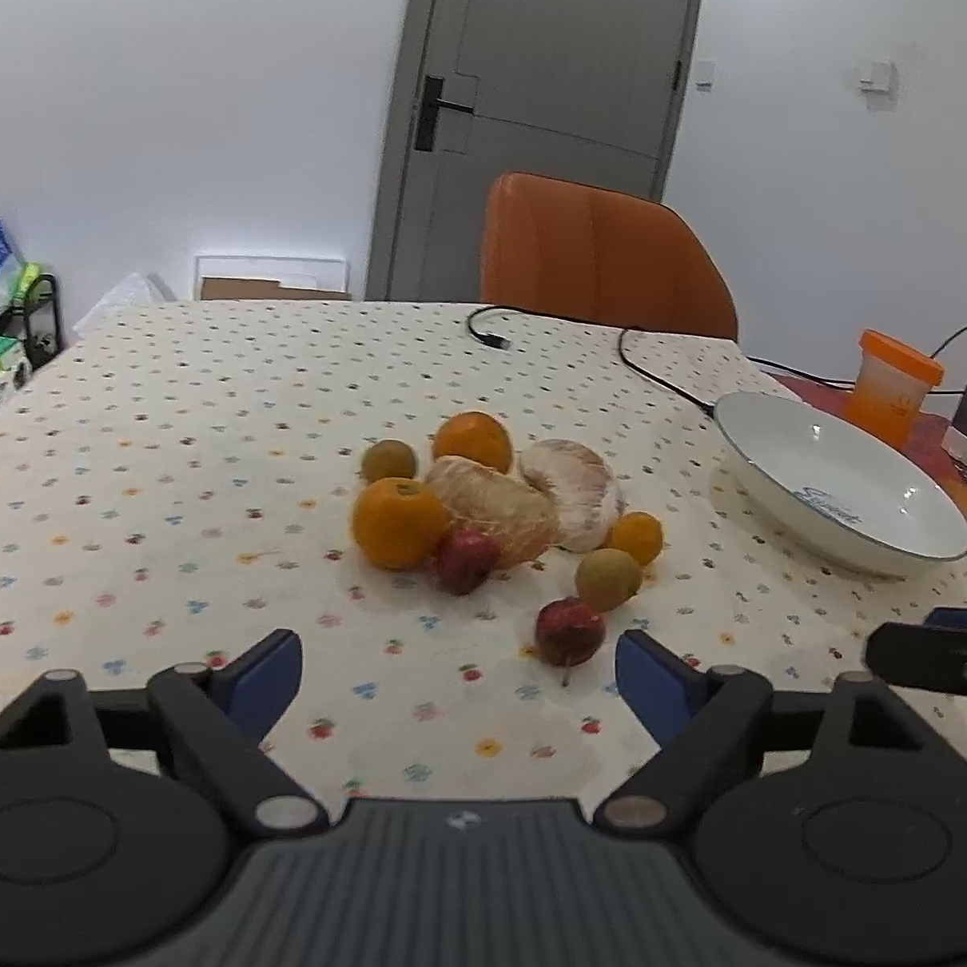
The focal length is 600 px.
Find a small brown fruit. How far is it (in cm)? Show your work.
Position in the image: (608, 579)
Opposite edges: (585, 556), (627, 599)
Size in pixels = √((627 − 585)² + (599 − 556)²) = 60 px
True size ≈ 2.5 cm
Distance from the camera = focal length × true size / size in pixels = 600 × 2.5 / 60 = 25.0 cm
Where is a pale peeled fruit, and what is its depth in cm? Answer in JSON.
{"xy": [483, 499], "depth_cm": 25.4}
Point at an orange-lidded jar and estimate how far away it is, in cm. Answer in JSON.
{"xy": [897, 376], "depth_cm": 46.9}
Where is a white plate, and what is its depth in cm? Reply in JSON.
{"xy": [825, 478], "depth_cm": 38.8}
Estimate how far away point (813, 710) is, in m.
0.082
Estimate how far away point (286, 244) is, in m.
1.589
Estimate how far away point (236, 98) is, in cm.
130.8
